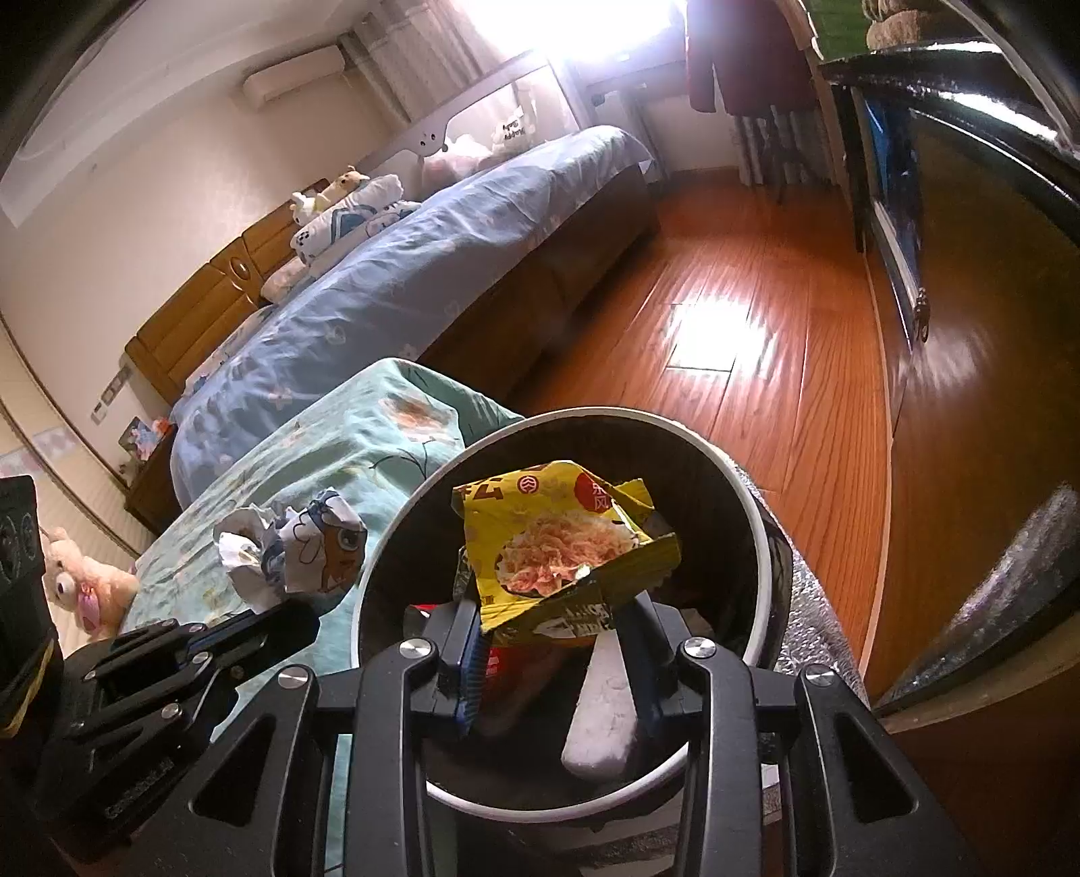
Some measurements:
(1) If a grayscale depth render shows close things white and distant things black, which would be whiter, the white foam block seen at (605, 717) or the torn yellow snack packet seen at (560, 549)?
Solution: The torn yellow snack packet.
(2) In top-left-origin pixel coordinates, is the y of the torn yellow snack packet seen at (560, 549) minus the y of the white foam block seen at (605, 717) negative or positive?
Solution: Negative.
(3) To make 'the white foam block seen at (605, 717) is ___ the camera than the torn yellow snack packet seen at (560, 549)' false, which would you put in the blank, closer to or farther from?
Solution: Closer to.
